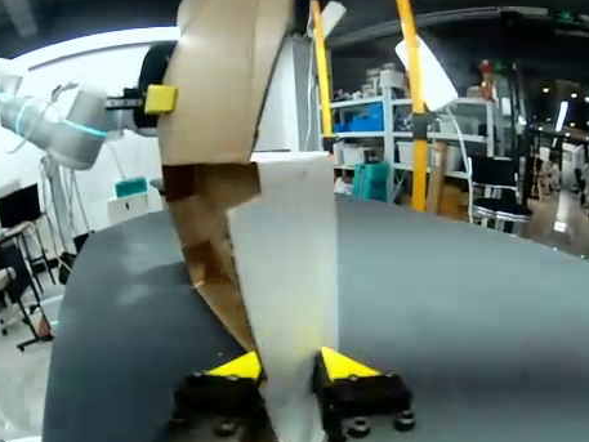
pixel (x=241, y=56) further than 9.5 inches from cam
no

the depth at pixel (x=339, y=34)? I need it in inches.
about 125.2 inches

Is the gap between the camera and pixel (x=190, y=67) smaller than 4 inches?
no

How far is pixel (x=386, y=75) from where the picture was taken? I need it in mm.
about 2518 millimetres

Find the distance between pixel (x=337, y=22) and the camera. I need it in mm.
about 966 millimetres

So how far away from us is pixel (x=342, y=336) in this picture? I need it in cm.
about 19.9 centimetres

